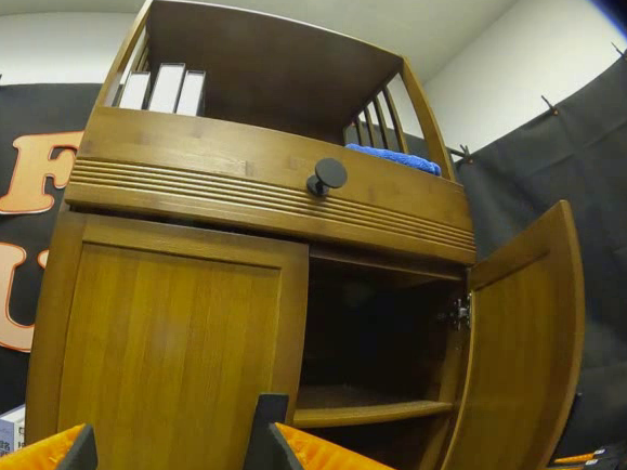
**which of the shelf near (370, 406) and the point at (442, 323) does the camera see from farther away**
From the camera's viewpoint, the farther of the shelf near (370, 406) and the point at (442, 323) is the point at (442, 323).

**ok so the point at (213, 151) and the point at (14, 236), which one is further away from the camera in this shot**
When the point at (213, 151) and the point at (14, 236) are compared by camera distance, the farther is the point at (14, 236).

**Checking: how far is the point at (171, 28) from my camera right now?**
The camera sees the point at (171, 28) at a depth of 60.1 cm.

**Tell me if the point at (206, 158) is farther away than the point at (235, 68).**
no

